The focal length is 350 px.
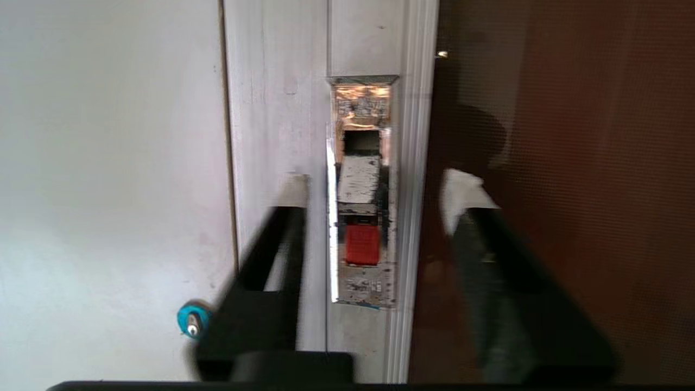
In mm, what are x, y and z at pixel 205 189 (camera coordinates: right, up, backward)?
(-155, 7, -378)

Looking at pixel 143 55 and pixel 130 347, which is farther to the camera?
pixel 130 347

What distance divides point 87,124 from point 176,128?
10.7 centimetres

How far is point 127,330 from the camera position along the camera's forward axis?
17.51 inches

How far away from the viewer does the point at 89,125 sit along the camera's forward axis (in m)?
0.38

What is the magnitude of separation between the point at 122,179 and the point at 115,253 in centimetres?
9.6

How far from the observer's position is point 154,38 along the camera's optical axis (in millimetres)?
341

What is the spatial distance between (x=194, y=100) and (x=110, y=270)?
0.797 feet

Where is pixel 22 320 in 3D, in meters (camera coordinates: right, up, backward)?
(-0.441, -0.167, -0.469)

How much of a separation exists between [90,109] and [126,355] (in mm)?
314

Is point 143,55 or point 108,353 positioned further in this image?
point 108,353

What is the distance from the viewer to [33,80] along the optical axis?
1.230ft

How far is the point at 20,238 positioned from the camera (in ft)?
1.43

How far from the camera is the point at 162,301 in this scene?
0.42 m

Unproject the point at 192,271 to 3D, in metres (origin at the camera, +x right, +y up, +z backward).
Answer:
(-0.182, -0.087, -0.406)

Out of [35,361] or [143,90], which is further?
[35,361]

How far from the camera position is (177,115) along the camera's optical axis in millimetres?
361

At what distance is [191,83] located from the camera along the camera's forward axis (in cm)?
34.9

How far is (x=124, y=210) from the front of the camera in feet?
1.32

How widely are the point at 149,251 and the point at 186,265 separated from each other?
4.9 cm

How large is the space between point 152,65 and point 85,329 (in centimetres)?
35.7
